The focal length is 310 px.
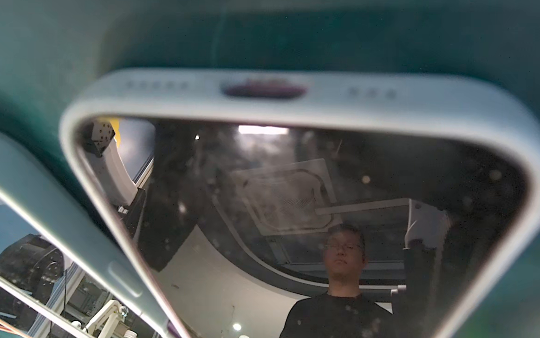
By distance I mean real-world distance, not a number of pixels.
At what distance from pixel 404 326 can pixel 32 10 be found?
0.096m

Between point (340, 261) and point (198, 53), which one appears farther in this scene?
point (340, 261)

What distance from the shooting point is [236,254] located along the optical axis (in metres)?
0.076

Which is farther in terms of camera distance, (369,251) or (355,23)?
(369,251)

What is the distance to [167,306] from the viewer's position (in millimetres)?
95

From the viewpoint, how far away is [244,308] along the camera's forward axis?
0.094 meters

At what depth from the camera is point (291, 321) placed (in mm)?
93

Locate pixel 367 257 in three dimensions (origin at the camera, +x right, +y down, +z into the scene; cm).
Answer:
(2.1, 1.8, 6.8)

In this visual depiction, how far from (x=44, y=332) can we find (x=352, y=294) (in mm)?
204

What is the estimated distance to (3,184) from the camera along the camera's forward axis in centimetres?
6.3

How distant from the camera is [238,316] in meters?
0.098

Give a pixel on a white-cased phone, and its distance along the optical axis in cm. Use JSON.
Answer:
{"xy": [311, 261], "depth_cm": 7.3}

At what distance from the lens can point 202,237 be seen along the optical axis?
2.86 inches

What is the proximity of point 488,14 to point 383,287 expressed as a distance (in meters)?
0.055

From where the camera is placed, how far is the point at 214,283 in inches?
3.42

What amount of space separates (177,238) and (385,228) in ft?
0.152

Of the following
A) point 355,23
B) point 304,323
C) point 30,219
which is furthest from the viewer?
point 304,323

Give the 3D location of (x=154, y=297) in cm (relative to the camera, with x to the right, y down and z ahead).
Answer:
(-3.7, 3.9, 9.5)
